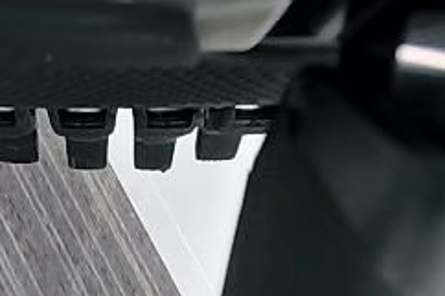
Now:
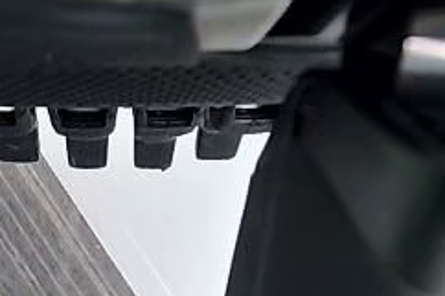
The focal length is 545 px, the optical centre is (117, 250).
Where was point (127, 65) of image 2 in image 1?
on the gripper
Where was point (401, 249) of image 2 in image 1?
on the gripper
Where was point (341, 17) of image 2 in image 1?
on the gripper
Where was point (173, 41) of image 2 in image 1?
on the gripper
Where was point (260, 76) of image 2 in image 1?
on the gripper
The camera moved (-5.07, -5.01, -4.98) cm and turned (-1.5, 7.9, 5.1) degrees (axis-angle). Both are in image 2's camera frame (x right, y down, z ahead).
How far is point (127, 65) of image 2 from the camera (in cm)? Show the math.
Same point in image 1: it moves with the camera, so can't triangulate
Depth by eye ≈ 6.2 cm
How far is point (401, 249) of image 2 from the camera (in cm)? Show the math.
Same point in image 1: it moves with the camera, so can't triangulate
Depth by eye ≈ 4.1 cm
